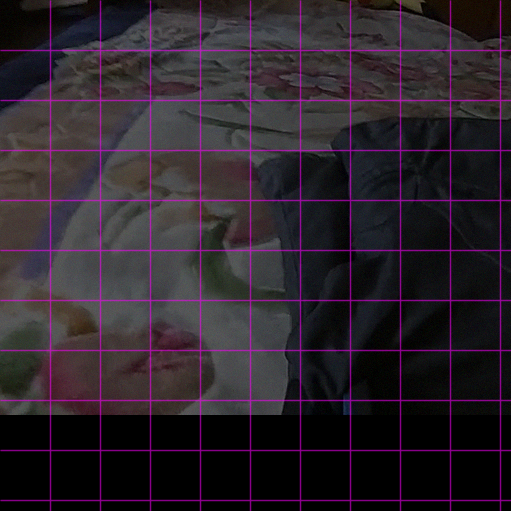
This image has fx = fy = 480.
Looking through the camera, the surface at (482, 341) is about 0.128 m away.
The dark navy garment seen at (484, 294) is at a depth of 0.141 m.
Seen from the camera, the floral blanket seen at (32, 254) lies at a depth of 0.276 m.
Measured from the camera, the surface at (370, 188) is 0.213 m away.
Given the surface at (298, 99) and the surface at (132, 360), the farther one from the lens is the surface at (298, 99).
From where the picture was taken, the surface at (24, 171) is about 0.368 m away.
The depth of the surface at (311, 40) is 1.083 m.
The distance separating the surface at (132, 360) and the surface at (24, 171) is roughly 0.234 m.
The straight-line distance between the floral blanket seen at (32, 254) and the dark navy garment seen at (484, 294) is 0.252 m.
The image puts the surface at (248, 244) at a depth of 0.309 m.
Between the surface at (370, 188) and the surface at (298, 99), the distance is 0.433 m.
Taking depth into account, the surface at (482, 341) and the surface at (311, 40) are 1.050 m apart.
